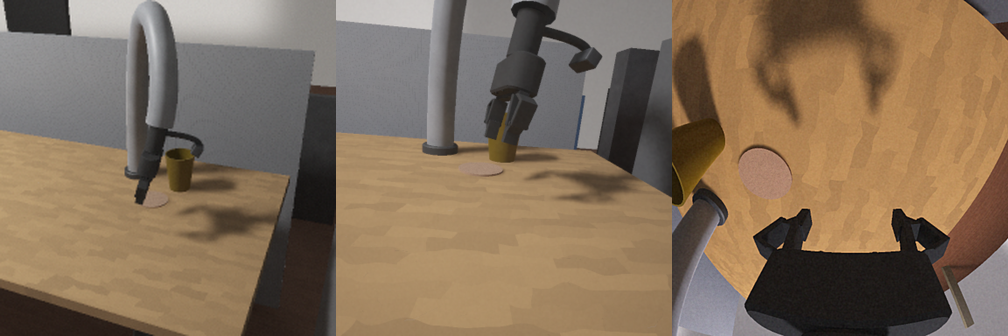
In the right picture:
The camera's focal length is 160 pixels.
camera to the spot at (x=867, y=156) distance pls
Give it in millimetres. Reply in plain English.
In camera coordinates, the spot at (x=867, y=156) has a depth of 226 millimeters.
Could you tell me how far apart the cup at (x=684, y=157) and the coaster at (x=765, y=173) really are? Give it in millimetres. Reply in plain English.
Between the cup at (x=684, y=157) and the coaster at (x=765, y=173), the distance is 126 millimeters.
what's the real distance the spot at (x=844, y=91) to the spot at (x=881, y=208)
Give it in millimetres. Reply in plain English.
Straight-line distance, the spot at (x=844, y=91) to the spot at (x=881, y=208): 202 millimeters.
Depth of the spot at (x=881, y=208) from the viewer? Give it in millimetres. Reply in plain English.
Measured from the camera, the spot at (x=881, y=208) is 277 millimeters away.
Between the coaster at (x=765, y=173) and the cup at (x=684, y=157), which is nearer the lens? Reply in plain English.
From the camera's viewpoint, the closer of the cup at (x=684, y=157) and the coaster at (x=765, y=173) is the cup.
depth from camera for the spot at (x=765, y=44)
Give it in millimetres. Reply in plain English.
Along the camera's viewing axis, the spot at (x=765, y=44) is 147 millimeters out.
